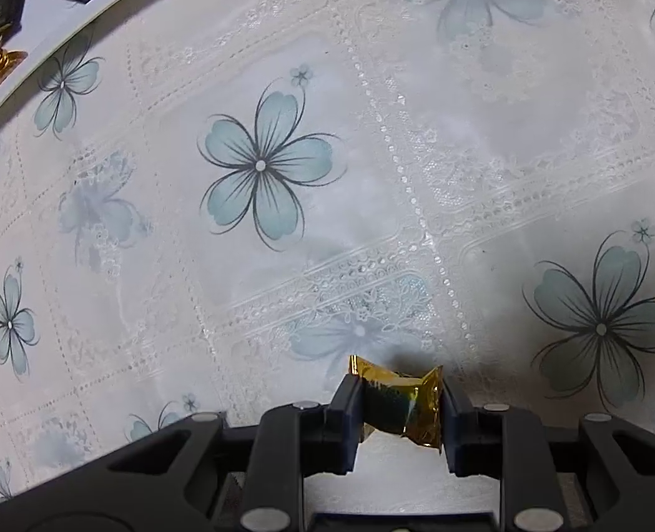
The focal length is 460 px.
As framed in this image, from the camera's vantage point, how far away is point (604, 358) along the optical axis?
0.182m

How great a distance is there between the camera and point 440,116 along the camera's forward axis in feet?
0.668

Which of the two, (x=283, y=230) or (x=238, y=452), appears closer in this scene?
(x=238, y=452)

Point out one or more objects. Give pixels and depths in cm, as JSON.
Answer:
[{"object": "gold-wrapped candy", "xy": [399, 404], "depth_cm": 13.6}]

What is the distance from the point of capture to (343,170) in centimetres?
21.9

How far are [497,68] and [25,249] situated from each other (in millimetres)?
329

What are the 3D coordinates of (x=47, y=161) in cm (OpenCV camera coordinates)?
(-20.3, -7.3, 28.5)

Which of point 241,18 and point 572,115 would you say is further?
point 241,18

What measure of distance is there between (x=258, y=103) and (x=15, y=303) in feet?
0.802

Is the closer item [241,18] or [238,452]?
[238,452]

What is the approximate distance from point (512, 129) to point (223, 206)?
0.148m

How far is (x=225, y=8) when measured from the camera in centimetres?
23.9

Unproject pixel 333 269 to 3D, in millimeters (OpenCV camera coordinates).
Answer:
(3, 2, 222)

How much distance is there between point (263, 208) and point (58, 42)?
20.4 centimetres

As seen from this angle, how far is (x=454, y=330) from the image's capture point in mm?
205

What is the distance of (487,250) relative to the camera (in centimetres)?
19.9

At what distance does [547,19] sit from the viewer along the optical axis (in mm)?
185

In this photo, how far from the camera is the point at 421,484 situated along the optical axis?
0.693ft
